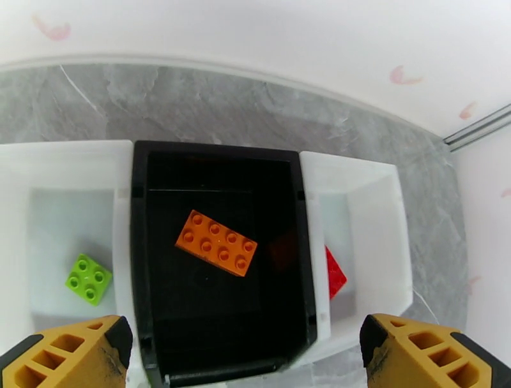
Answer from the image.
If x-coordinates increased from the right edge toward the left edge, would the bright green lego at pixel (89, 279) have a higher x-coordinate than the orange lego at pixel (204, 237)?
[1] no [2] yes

[2]

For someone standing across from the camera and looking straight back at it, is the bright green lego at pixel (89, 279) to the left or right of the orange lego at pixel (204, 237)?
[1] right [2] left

[1]

